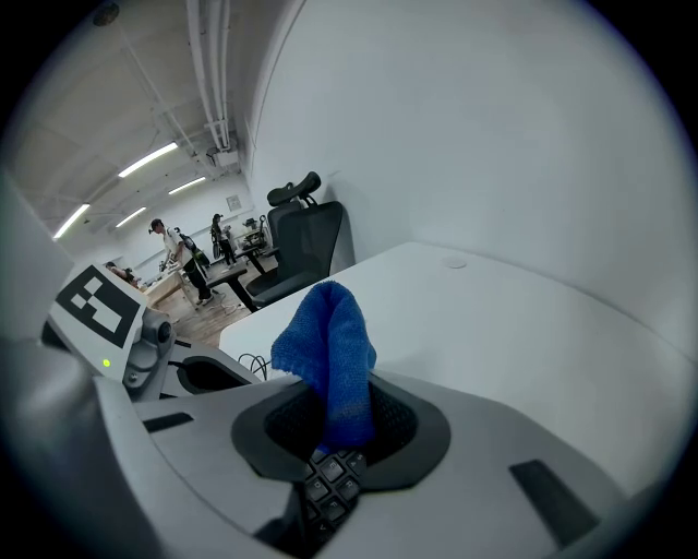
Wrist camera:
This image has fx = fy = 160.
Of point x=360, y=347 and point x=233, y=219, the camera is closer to point x=360, y=347.
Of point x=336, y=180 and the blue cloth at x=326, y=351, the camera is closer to the blue cloth at x=326, y=351.
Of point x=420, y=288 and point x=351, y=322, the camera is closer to point x=351, y=322.
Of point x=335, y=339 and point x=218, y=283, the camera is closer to point x=335, y=339.
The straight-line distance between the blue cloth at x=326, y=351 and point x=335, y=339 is 0.009 meters.
